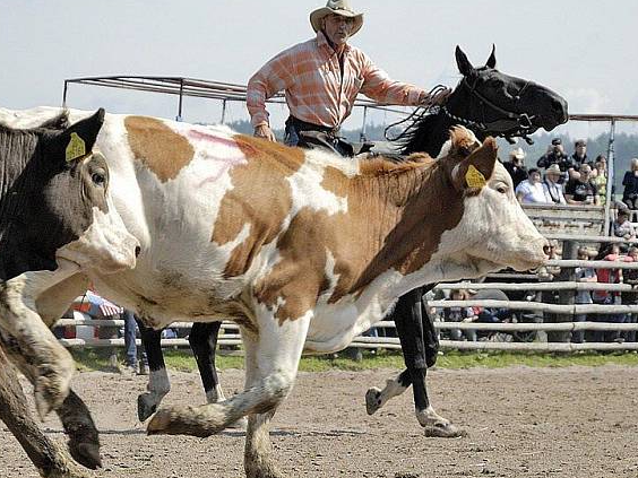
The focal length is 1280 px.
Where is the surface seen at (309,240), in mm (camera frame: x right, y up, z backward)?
(-48, -6, -6313)

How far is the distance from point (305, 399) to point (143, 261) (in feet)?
17.6

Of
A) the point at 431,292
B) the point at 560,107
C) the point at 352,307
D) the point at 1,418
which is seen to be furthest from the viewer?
the point at 431,292

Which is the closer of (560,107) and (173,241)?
(173,241)

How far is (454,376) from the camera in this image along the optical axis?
1338 cm

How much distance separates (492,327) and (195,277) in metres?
9.61

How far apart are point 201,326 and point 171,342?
4996 millimetres

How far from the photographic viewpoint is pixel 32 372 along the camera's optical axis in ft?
18.7

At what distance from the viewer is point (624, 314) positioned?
55.1ft

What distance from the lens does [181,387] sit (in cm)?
1156

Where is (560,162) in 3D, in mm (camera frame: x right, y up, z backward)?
(3840, 1224, -20363)

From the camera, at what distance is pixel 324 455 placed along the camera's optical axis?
7.74 m

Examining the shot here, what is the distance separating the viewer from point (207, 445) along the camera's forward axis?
26.6ft

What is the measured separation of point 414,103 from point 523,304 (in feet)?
24.3

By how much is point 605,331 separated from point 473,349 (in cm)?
233

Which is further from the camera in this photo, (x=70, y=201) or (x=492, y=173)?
(x=492, y=173)

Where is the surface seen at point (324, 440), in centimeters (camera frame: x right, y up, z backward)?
(3, -135, -860)

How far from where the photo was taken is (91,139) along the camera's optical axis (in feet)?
18.7

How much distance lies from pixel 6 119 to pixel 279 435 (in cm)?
359

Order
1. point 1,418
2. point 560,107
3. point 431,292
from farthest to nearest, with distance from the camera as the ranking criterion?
point 431,292 > point 560,107 > point 1,418

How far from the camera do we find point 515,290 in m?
16.2

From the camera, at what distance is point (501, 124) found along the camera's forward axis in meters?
8.85

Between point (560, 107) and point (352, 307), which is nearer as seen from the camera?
point (352, 307)
